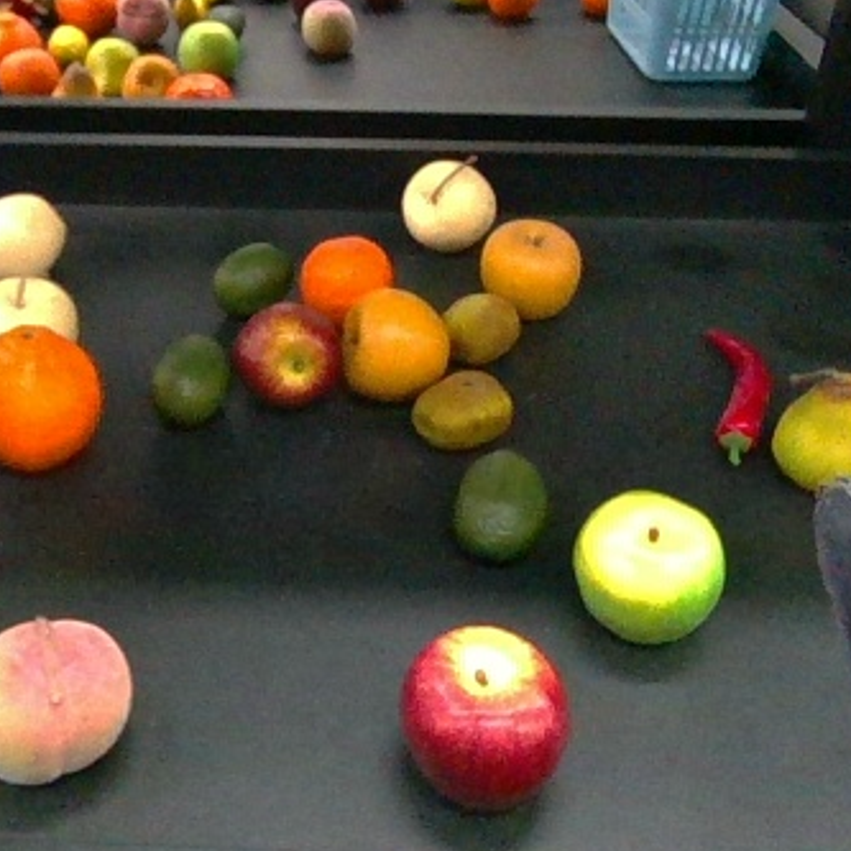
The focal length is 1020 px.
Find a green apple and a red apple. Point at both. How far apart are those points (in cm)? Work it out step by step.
Green apple: pixel (650, 555), depth ≈ 57.5 cm
Red apple: pixel (484, 696), depth ≈ 48.9 cm
Offset in the image plane ≈ 11.8 cm
Depth offset = 57.5 − 48.9 = 8.6 cm
Straight-line distance = √(offset in the image plane² + depth offset²) = √(11.8² + 8.6²) = 14.6 cm
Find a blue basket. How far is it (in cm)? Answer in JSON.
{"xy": [688, 16], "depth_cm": 133.7}
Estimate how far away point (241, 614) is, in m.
0.610
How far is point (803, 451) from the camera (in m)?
0.693
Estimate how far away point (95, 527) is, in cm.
67.4
